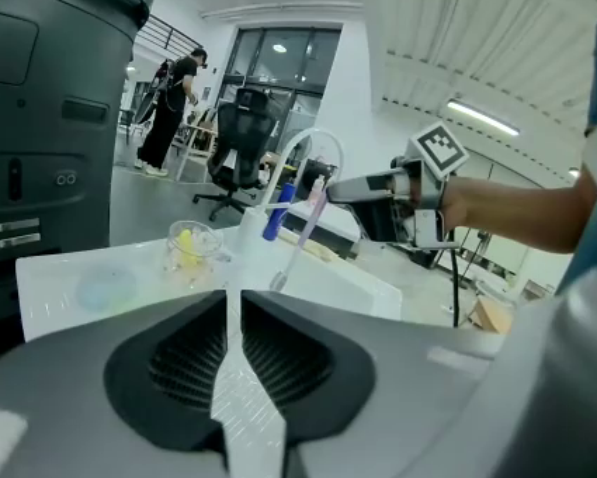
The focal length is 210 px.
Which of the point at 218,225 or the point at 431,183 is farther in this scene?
the point at 218,225

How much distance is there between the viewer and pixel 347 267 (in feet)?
2.23

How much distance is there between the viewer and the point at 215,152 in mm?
1631

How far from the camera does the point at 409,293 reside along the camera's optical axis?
2.91m

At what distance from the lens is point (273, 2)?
131.87 inches

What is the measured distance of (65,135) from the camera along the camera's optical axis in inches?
8.98

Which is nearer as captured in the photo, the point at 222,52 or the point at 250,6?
the point at 250,6

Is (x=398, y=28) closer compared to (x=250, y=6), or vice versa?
(x=398, y=28)

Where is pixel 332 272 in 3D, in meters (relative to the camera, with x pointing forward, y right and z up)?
(0.638, 0.097, -0.095)

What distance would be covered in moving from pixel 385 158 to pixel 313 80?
255.0 centimetres

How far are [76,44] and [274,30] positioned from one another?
21.656ft

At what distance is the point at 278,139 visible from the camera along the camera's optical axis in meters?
5.12

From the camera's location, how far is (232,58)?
464.1 centimetres

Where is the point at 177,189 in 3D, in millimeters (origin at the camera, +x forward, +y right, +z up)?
(2046, -1331, 526)

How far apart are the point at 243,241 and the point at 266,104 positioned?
4.585ft

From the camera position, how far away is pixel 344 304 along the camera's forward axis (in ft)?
1.79

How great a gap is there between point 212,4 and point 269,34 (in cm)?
208.8

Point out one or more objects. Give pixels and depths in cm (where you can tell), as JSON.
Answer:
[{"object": "toothbrush", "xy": [309, 227]}, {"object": "pale disc", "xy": [104, 288], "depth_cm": 21.5}]
